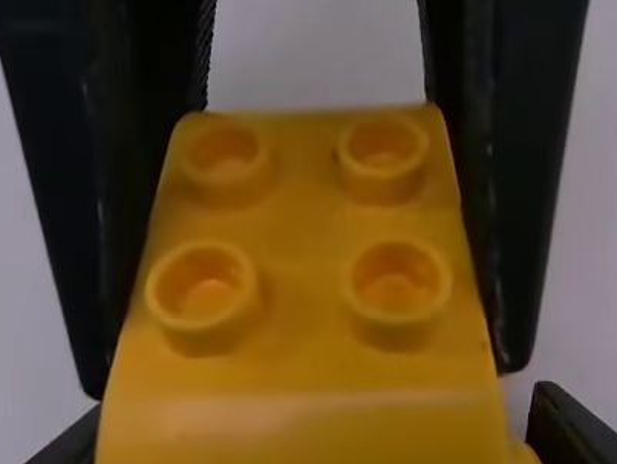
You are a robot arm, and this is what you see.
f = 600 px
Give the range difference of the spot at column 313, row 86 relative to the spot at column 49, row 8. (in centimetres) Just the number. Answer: 11.0
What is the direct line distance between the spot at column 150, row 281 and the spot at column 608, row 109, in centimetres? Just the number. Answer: 13.1
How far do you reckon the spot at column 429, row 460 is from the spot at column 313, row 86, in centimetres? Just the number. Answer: 12.3
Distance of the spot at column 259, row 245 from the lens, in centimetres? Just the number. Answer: 6.0
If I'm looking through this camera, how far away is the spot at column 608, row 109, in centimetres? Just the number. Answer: 14.5
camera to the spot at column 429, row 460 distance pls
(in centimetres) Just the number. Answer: 4.9
